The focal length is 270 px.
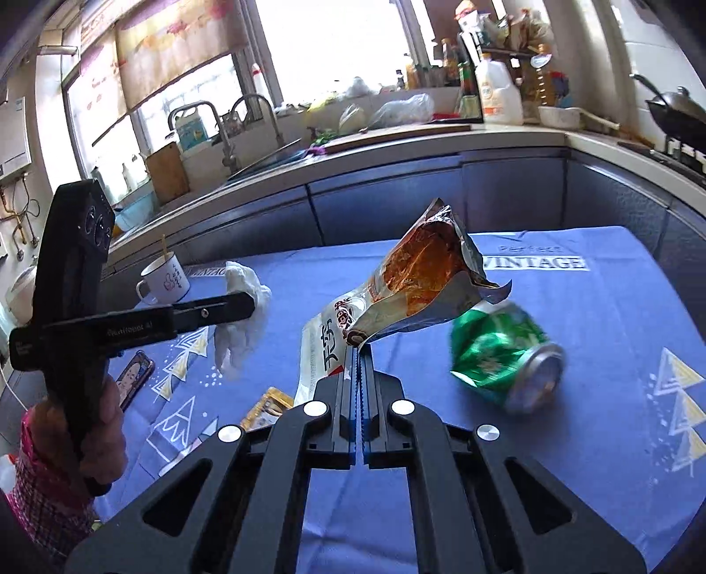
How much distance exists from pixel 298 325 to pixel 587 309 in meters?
0.35

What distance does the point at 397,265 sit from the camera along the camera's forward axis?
0.430 feet

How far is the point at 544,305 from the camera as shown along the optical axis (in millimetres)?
249

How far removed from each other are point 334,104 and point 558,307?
1.06m

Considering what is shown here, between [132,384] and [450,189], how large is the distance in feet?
2.57

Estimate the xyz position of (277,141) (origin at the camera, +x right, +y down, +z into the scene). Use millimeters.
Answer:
(-297, -563, 902)

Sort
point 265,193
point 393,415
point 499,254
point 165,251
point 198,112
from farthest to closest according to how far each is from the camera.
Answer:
point 198,112 > point 265,193 > point 165,251 > point 499,254 > point 393,415

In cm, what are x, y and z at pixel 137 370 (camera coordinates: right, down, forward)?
(-35.3, 13.1, 32.3)

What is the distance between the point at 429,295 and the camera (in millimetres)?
115

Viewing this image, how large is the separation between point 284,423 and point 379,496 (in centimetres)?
14.6

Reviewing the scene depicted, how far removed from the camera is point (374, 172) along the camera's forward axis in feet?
1.97

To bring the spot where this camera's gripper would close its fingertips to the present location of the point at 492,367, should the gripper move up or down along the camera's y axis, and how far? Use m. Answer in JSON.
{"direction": "down", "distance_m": 0.024}

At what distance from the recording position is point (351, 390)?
94mm

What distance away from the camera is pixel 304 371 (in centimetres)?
14.6

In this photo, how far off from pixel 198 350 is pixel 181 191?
1.07 metres

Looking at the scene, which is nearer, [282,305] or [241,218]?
[282,305]

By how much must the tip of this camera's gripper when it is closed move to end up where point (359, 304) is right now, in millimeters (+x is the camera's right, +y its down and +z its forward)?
(1, -29, 13)

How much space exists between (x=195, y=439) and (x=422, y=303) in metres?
0.28

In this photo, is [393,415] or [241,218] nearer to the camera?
[393,415]

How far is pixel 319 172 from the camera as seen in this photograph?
58.5 centimetres

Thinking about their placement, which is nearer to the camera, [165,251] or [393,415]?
[393,415]

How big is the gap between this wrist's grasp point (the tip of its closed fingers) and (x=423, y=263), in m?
0.06

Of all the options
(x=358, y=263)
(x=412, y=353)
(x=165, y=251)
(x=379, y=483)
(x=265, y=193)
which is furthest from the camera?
(x=265, y=193)

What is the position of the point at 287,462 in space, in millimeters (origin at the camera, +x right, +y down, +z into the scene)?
(-17, 43, 56)

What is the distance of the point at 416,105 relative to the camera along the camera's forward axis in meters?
0.84

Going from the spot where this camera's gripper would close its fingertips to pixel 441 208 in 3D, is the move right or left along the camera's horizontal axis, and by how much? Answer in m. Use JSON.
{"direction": "right", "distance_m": 0.041}

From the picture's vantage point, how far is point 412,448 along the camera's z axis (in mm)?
65
